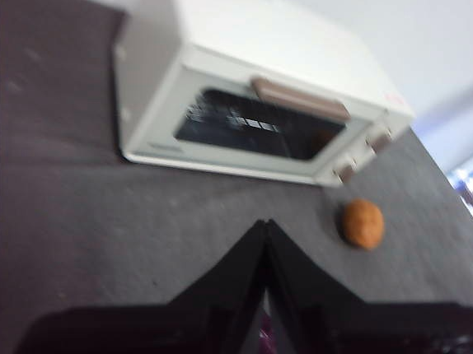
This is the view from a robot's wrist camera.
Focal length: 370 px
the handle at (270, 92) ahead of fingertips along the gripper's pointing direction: 267 mm
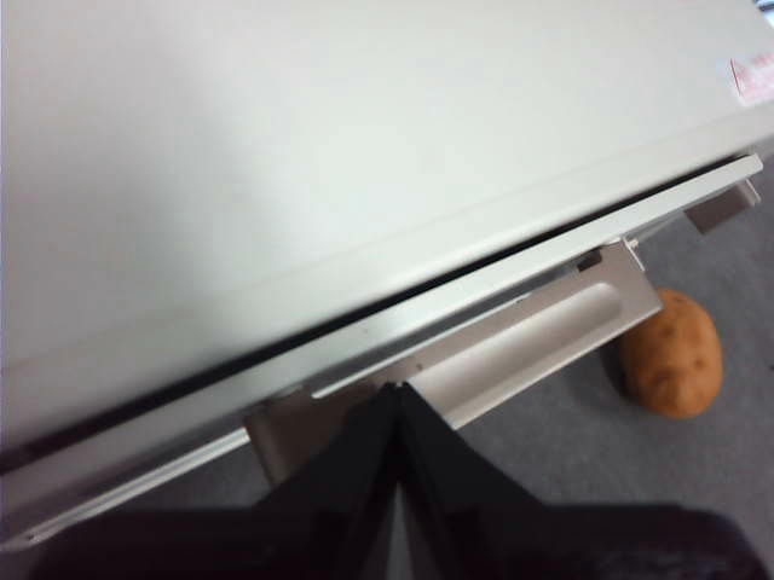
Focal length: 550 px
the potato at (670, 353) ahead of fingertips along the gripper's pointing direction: 213 mm
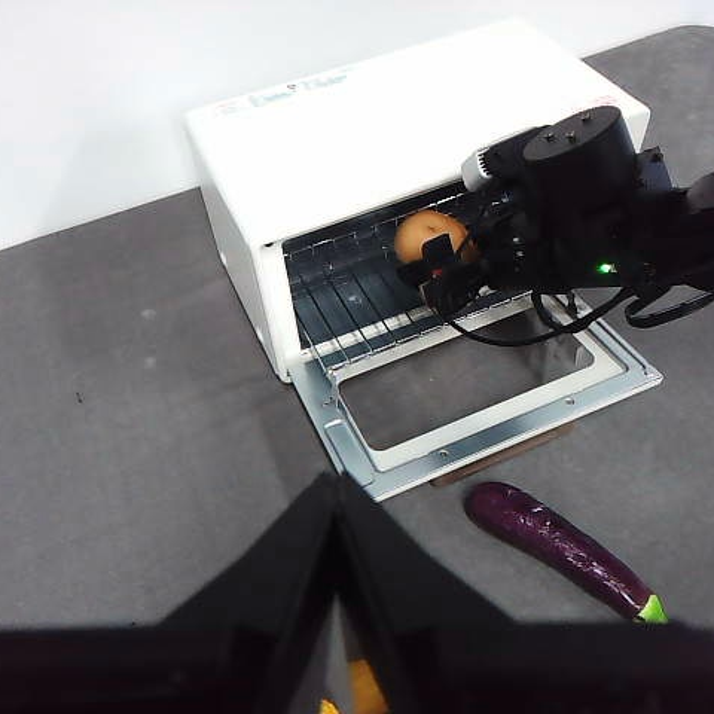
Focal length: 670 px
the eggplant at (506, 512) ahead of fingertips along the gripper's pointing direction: 347 mm
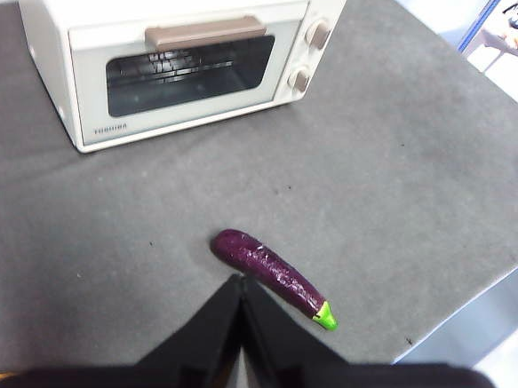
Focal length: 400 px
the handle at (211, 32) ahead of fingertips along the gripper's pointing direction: 352 mm
